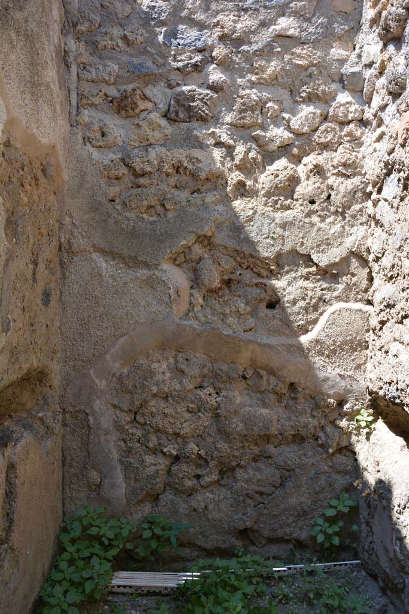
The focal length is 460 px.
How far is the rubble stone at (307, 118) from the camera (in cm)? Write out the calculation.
Edge pixels: (293, 133), (319, 109)
Physical size ~ 13.2 cm
Apparent size = sqrt((319 - 293)**2 + (133 - 109)**2) = 35 px
Distance from the camera = focal length * physical size / apparent size = 460 * 13.2 / 35 = 173.5 cm
